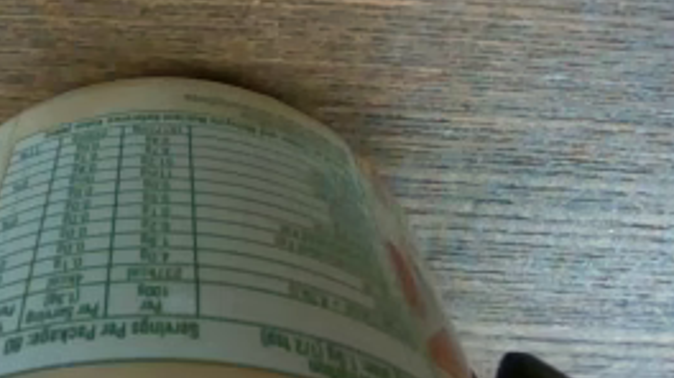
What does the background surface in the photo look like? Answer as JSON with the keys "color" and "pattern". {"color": "greyish brown", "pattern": "streaky wood grain"}
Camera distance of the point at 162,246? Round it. 3 inches
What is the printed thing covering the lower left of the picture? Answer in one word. Label
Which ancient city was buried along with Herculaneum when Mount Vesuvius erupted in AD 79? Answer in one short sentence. Pompeii was buried in that eruption.
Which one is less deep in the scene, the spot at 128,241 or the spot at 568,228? The spot at 128,241
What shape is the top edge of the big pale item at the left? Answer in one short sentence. Its top edge is a rounded curve.
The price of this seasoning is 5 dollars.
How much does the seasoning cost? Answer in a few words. 5 dollars
